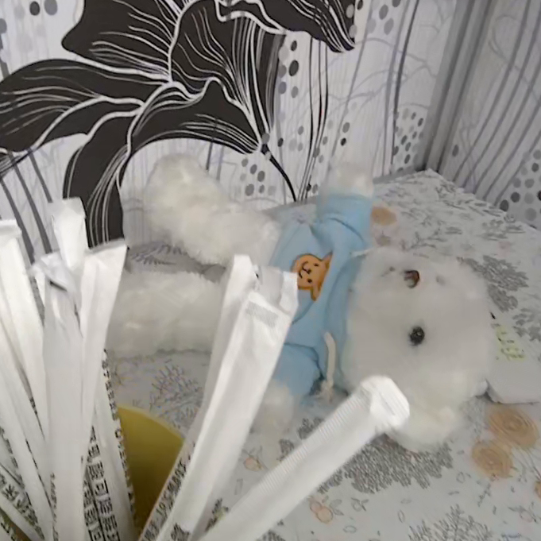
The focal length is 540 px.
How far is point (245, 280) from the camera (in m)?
0.182
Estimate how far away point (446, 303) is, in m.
0.381
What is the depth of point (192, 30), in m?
0.539
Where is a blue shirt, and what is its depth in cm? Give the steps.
Location: (321, 247)
Endpoints: (289, 388), (333, 194)
Apparent span = √((333 - 289)² + (388 - 194)²) = 199 px
Actual span ≈ 15.7 cm
Depth = focal length · actual span / apparent span = 540 · 15.7 / 199 = 42.6 cm
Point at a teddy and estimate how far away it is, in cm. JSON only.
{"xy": [390, 316], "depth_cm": 37.7}
